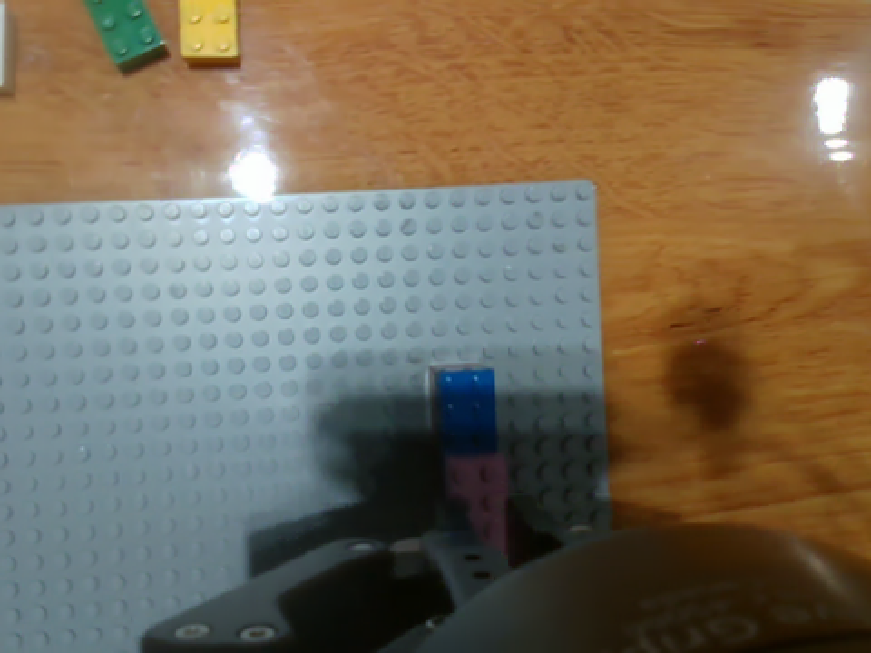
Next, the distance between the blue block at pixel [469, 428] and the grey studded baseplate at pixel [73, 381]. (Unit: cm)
11.9 cm
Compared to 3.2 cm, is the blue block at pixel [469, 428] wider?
no
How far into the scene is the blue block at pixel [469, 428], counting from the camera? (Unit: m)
0.225 m
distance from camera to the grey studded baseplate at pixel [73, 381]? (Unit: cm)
24.9 cm
